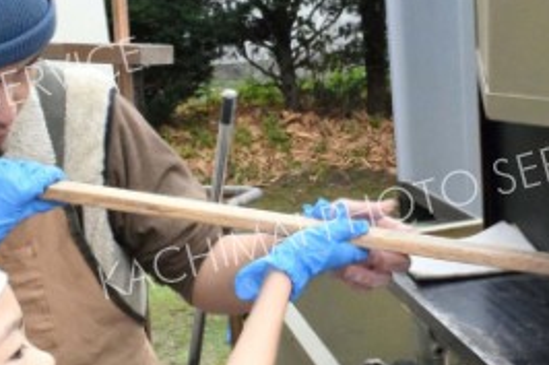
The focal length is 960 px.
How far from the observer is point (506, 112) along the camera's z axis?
4.86 feet

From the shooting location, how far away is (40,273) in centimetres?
161

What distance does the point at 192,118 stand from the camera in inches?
356

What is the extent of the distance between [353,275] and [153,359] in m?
0.43

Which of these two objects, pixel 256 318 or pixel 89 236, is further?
pixel 89 236

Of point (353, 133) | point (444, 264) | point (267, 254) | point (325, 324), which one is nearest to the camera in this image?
point (267, 254)

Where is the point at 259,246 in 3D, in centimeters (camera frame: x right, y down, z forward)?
(-3, 11, 170)

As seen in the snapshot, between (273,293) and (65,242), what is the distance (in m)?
0.44

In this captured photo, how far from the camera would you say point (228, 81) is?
961 cm

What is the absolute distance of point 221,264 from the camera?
169 centimetres

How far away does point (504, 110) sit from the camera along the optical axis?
4.87 ft

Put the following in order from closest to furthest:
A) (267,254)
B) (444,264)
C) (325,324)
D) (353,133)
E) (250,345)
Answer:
(250,345), (267,254), (444,264), (325,324), (353,133)

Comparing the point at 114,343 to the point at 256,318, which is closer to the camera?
the point at 256,318

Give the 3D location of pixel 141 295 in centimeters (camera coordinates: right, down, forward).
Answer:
(-24, 20, 175)

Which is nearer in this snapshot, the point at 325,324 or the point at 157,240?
the point at 157,240

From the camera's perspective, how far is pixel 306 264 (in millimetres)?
1419

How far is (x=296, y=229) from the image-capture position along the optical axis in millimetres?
1514

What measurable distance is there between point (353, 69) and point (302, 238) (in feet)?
26.7

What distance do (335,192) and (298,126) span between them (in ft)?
4.88

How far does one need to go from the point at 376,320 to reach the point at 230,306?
4.01 feet

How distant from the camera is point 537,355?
59.1 inches

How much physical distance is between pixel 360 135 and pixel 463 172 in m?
4.35

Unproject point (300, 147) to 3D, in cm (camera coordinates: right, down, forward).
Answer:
(24, -31, 867)
